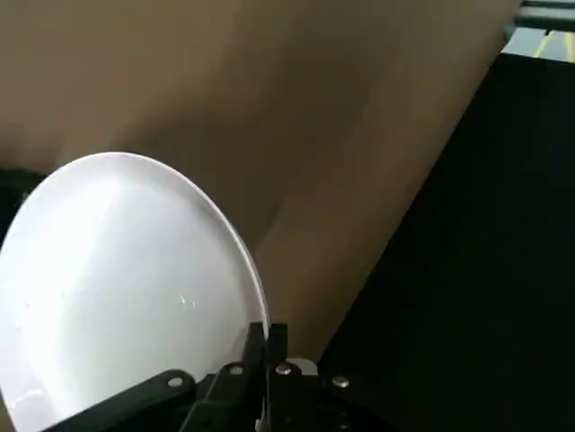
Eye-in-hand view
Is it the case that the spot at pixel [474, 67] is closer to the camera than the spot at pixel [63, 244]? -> no
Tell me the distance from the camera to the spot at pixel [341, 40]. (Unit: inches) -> 15.0 in
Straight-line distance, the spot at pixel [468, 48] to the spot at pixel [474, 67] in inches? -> 2.1 in
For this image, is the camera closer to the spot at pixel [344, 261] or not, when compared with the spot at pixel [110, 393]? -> no
